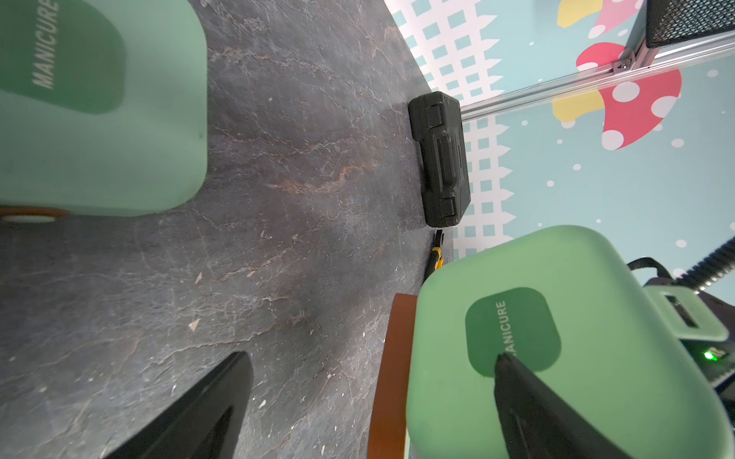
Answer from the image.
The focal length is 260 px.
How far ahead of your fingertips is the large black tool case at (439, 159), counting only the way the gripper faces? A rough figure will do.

Approximately 420 millimetres

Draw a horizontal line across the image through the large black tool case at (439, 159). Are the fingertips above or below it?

Below

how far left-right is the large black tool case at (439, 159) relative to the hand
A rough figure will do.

131 millimetres to the right

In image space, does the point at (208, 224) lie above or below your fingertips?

Above

